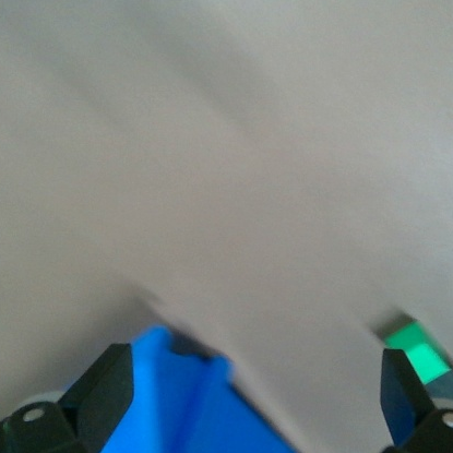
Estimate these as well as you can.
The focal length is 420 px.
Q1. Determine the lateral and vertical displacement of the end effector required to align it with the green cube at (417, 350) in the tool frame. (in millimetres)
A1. 123 millimetres to the right / 70 millimetres down.

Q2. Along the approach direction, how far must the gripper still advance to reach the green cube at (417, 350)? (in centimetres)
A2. 18.6 centimetres.

